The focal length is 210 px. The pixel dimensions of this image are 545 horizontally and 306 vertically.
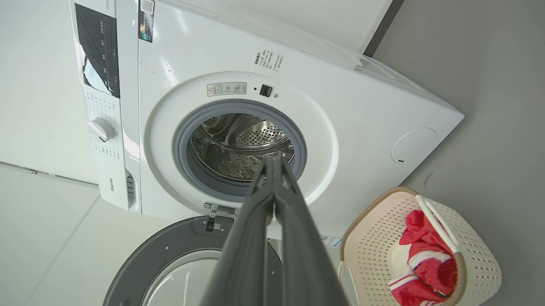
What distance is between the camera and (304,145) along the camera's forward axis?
528 millimetres

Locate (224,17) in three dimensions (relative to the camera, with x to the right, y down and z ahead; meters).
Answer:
(-0.080, -0.236, 0.368)

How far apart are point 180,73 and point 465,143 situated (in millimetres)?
653

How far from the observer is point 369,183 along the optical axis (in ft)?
1.947

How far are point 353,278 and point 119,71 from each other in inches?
28.40

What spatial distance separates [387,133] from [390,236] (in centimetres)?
29.8

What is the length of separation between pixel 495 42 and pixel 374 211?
1.624ft

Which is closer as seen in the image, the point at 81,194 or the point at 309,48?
the point at 309,48

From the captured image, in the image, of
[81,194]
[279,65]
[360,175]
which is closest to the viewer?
[279,65]

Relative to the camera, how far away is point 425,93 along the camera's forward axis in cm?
50.2

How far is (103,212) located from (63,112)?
1.809ft

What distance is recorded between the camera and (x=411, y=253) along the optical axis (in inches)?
19.28

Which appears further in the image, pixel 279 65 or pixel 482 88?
pixel 482 88

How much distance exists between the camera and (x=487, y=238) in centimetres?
39.8

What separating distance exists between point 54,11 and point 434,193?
4.719ft

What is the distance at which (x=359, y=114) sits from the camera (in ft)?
1.498

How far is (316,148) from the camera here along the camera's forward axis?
532 millimetres

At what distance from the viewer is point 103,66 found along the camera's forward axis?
0.394 meters

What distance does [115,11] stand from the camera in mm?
336

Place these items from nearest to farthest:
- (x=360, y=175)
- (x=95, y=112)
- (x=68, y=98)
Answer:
(x=95, y=112) < (x=360, y=175) < (x=68, y=98)

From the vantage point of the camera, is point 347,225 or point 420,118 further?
point 347,225

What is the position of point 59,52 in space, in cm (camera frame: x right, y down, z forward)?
(-88.8, -41.7, 84.7)

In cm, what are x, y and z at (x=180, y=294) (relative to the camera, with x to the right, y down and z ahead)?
(-22.6, 36.2, 51.9)
